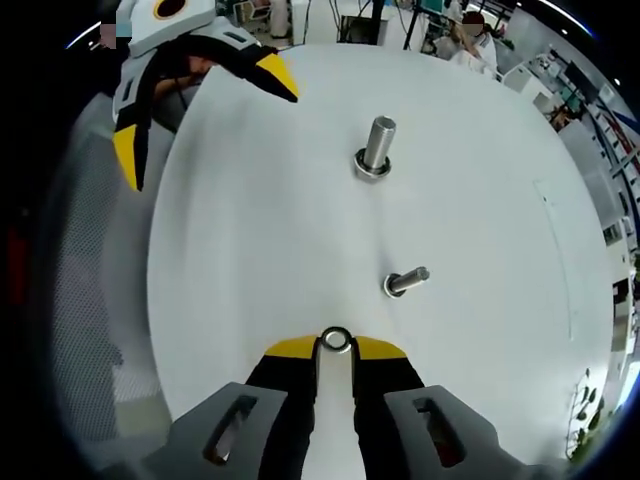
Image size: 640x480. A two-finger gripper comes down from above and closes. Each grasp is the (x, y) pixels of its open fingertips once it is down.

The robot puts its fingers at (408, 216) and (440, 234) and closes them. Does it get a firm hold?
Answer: No

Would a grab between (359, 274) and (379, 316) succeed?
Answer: No

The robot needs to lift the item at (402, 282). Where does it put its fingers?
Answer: [[396, 261], [412, 302]]

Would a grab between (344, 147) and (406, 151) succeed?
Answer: Yes

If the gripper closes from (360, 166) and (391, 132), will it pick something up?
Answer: Yes

